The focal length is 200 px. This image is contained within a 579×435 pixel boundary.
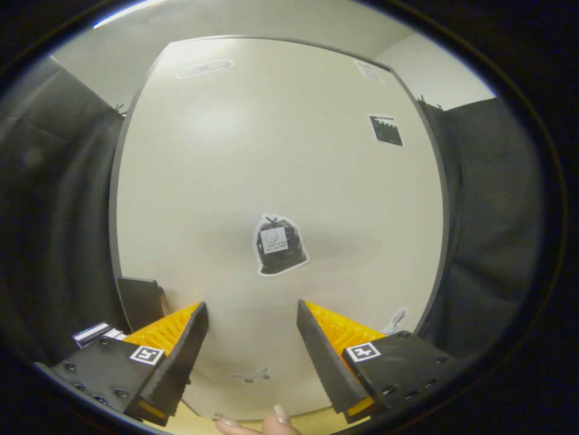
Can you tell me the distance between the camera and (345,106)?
0.577 feet

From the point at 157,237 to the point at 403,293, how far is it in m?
0.240

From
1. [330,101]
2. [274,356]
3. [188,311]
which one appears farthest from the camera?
[330,101]

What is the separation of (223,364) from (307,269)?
0.455 ft

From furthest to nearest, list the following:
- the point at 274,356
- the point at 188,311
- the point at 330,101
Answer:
1. the point at 330,101
2. the point at 274,356
3. the point at 188,311

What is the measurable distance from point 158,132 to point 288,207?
0.504ft

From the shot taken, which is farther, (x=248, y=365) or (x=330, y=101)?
(x=330, y=101)

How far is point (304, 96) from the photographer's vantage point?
0.170 metres

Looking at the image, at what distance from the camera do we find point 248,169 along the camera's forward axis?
0.154 metres

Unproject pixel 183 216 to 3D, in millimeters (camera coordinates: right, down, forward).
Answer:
(-85, -1, 143)

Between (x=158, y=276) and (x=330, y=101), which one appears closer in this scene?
(x=158, y=276)

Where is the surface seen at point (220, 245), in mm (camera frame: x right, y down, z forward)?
(-53, 25, 145)

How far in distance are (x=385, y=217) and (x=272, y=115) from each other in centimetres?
14.9

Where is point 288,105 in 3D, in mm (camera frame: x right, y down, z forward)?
(4, -126, 166)

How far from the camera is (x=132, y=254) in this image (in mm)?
132

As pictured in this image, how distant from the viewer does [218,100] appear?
15.8 cm

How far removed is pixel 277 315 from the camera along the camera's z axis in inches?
5.71

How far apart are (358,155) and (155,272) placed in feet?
0.715

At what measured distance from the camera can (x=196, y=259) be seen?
141mm

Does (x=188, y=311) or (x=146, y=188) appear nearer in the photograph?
(x=188, y=311)

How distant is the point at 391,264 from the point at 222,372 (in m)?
0.206

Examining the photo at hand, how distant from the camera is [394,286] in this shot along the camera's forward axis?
0.163m

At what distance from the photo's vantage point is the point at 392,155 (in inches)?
6.98
